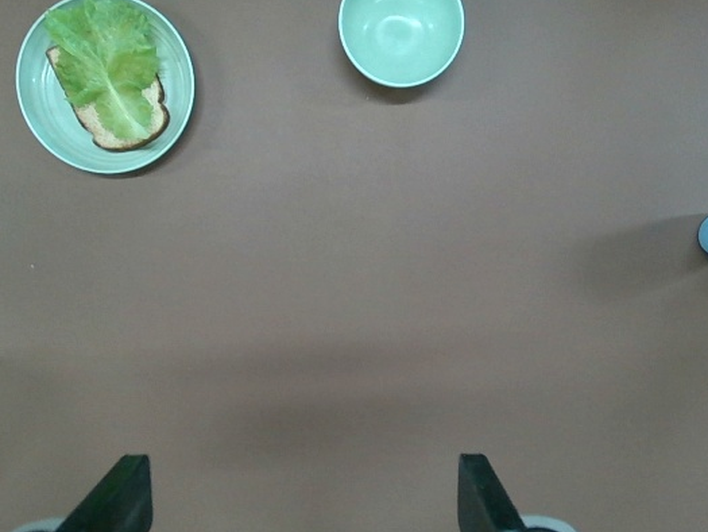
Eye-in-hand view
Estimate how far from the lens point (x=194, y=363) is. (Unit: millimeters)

634 mm

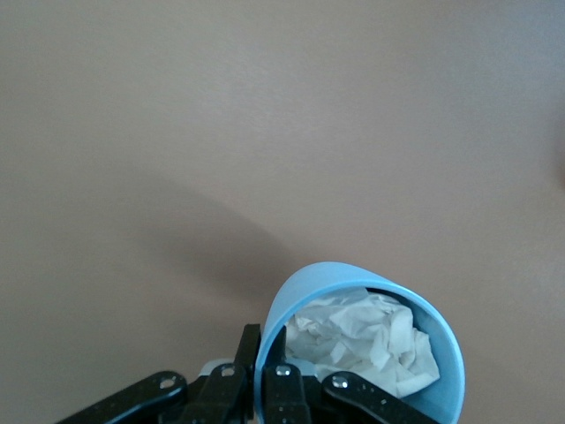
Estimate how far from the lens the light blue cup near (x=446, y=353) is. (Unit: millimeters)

144 mm

